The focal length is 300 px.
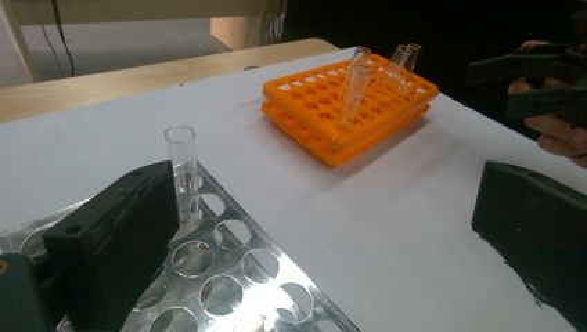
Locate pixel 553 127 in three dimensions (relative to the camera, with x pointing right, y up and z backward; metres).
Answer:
(0.270, 0.040, -0.309)

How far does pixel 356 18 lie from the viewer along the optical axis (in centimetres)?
128.8

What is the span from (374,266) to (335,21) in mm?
1352

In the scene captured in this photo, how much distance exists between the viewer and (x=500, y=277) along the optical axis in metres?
0.27

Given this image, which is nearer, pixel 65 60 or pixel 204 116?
pixel 204 116

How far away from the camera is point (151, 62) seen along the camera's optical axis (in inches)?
67.74

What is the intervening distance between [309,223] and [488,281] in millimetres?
163

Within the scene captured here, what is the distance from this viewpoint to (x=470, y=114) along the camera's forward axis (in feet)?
1.65

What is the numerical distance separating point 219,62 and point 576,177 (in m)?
0.56

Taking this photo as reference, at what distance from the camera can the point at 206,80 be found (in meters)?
0.41

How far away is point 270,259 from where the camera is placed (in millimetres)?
154

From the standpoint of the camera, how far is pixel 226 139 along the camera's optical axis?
33.0 centimetres

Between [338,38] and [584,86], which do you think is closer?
[584,86]

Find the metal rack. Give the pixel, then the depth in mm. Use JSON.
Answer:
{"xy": [229, 277], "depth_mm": 141}

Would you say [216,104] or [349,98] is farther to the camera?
[216,104]

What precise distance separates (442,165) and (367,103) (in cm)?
12.4

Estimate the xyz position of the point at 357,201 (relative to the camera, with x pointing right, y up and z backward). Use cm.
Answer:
(6.4, -3.5, -30.0)

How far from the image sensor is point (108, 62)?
1.63 meters
